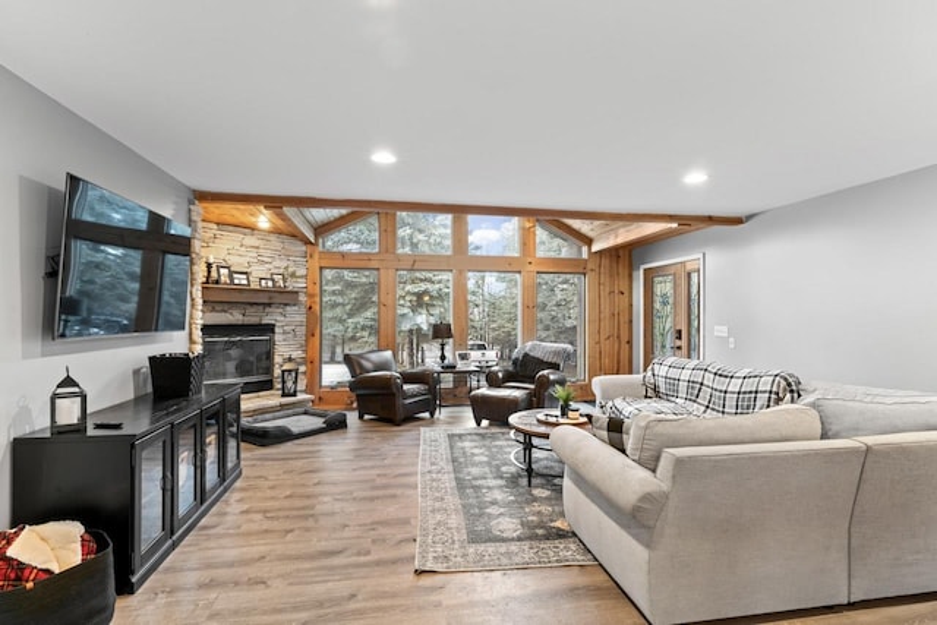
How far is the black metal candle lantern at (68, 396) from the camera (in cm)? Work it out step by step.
Edge pixels: (67, 367), (67, 433)
Actual span ~ 32.5 cm
Apparent span = 433 - 367 = 66 px
Focal length ~ 460 px
Depth = focal length * actual span / apparent span = 460 * 32.5 / 66 = 226.5 cm
